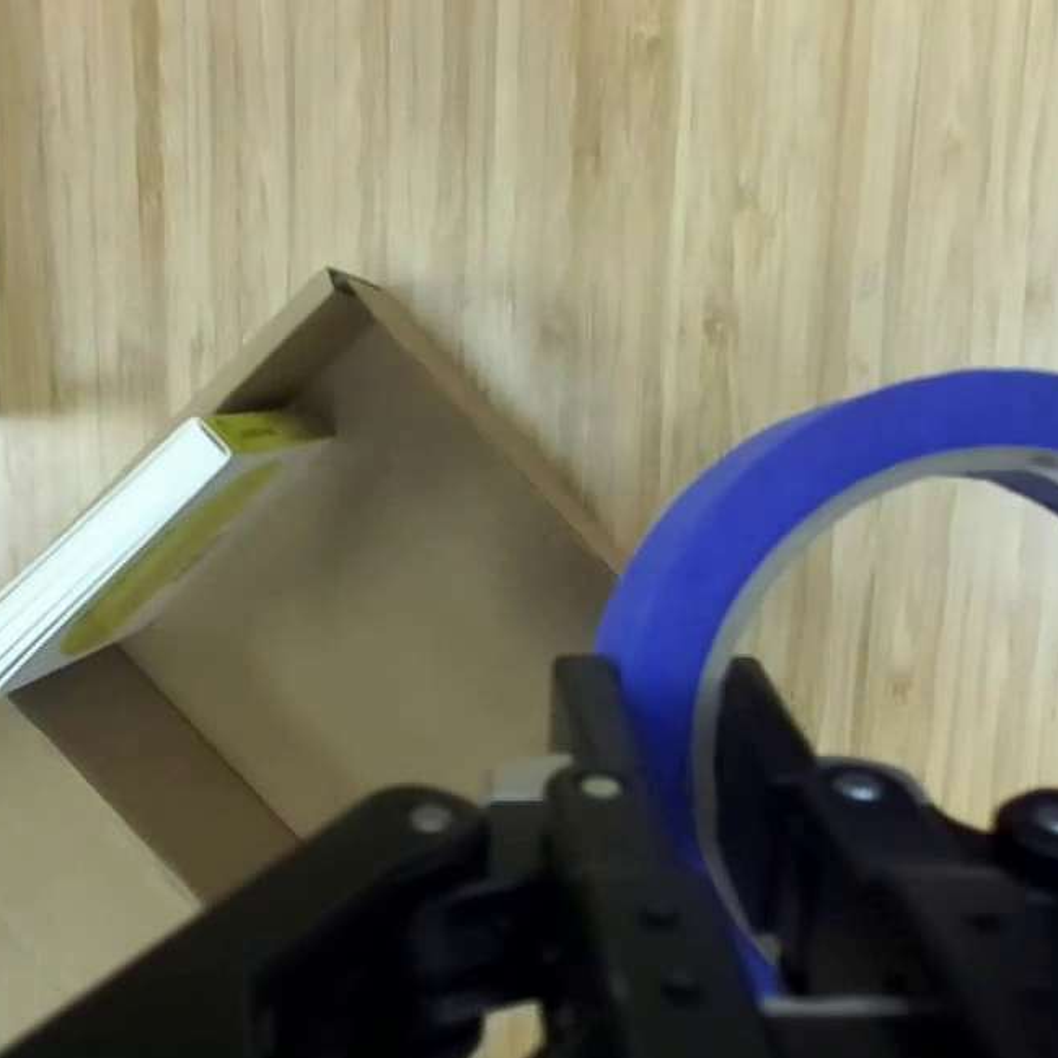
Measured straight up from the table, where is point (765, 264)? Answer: 0.0 inches
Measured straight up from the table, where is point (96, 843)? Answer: 3.1 inches
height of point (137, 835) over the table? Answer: 3.0 inches
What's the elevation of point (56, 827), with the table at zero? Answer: 3.2 inches
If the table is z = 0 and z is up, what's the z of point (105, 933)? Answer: 3.3 inches
